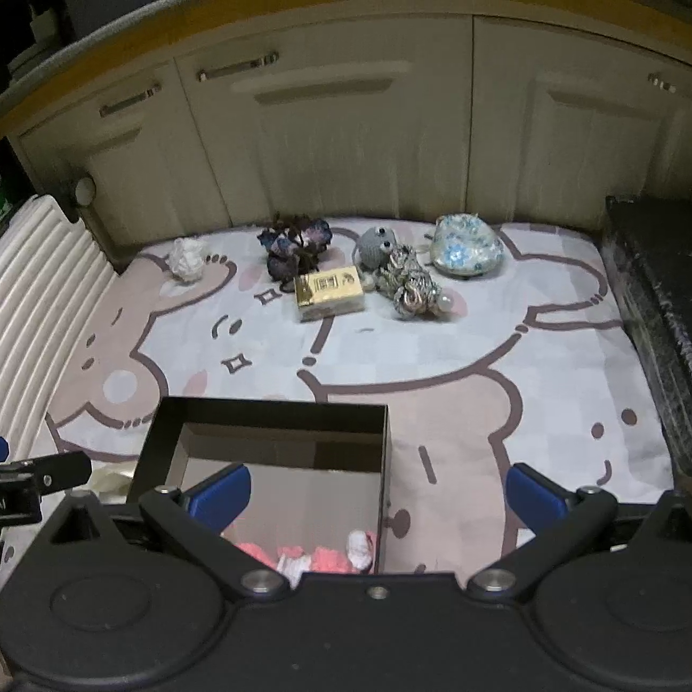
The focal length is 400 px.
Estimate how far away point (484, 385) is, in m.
0.36
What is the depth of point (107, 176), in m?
0.45
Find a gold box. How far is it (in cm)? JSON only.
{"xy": [328, 292], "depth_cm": 41.3}
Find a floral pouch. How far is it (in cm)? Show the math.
Pixel: (466, 252)
Edges: (429, 246), (504, 246)
Apparent size = 504 - 429 = 75 px
Actual size: about 8.9 cm
Distance from the camera = focal length * actual size / apparent size = 400 * 8.9 / 75 = 47.5 cm
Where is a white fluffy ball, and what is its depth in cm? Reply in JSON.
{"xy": [186, 258], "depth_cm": 46.3}
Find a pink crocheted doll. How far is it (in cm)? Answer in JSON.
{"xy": [314, 559], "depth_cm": 23.8}
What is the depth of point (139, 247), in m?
0.57
